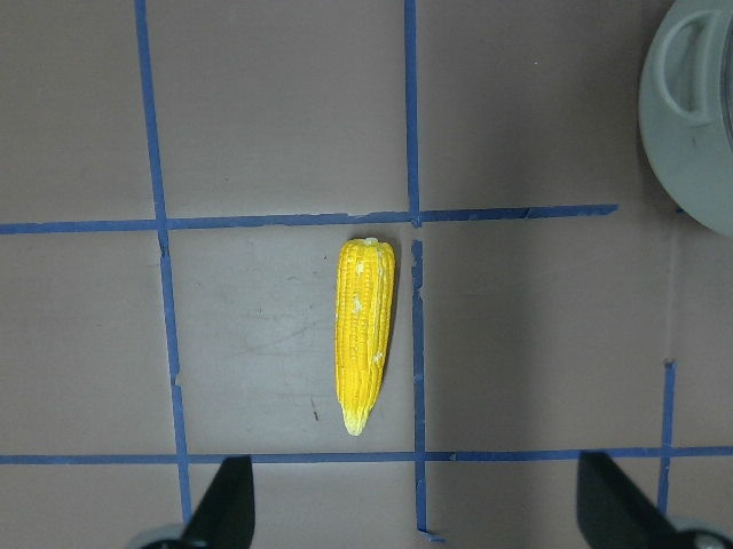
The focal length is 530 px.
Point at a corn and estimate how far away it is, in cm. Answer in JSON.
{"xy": [364, 275], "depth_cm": 44.8}
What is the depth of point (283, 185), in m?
0.486
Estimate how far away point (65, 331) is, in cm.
51.4
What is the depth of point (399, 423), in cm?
52.0
